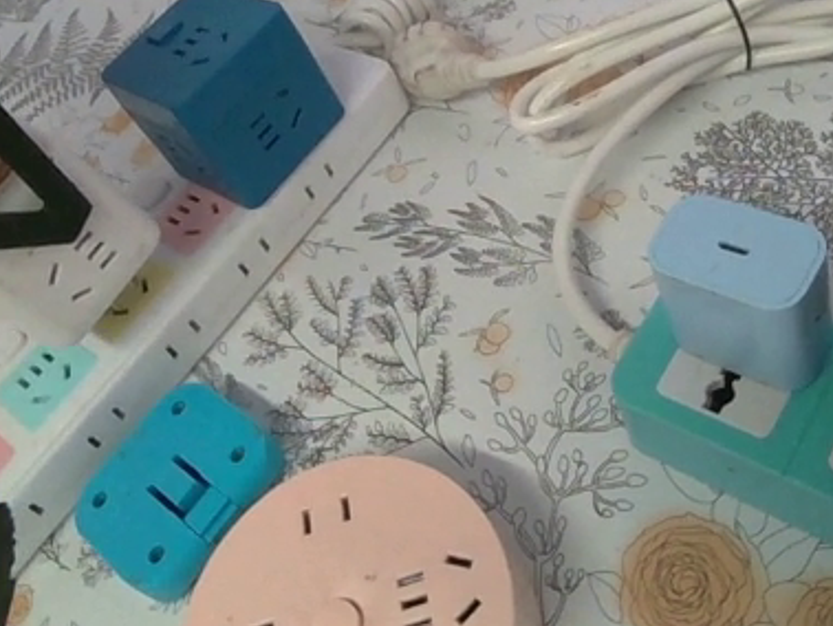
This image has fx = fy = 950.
Suppose the round pink socket and the white cube @ (x=45, y=270) swapped spots. In the image, which side of the round pink socket would the white cube @ (x=45, y=270) then be on: right or left?
Answer: Right.
To widen the gap between the round pink socket and the white cube @ (x=45, y=270) by moving only the white cube @ (x=45, y=270), should it be shoved left or right in the image?
Answer: Left.
